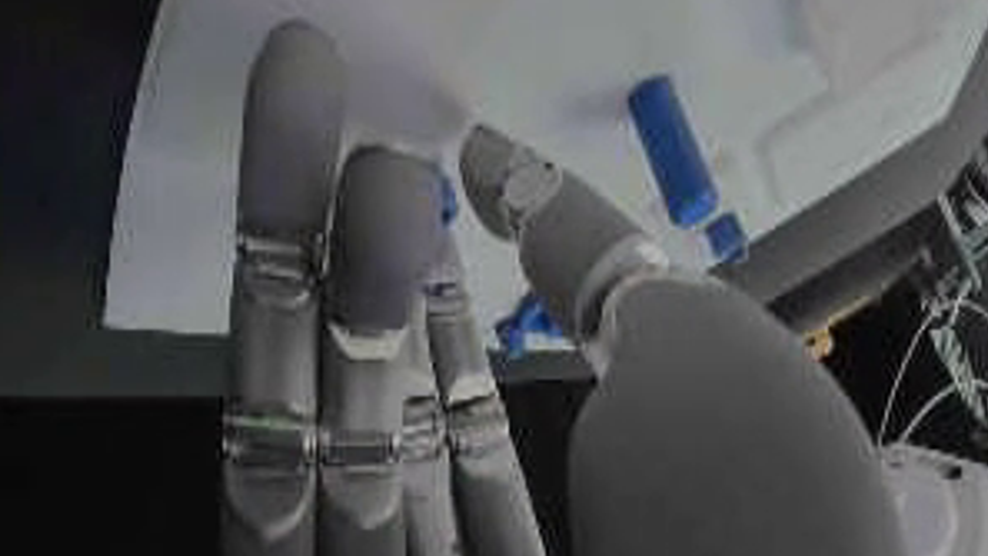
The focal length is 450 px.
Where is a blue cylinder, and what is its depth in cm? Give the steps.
Pixel: (670, 144)
Edge pixels: (647, 82), (698, 220)
Span in the image = √((698 - 647)² + (220 - 82)²) = 147 px
Physical span ≈ 4.0 cm
Depth = focal length × physical span / span in the image = 450 × 4.0 / 147 = 12.2 cm
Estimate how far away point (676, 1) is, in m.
0.12
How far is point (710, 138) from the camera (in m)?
0.20
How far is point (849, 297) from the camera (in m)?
1.33
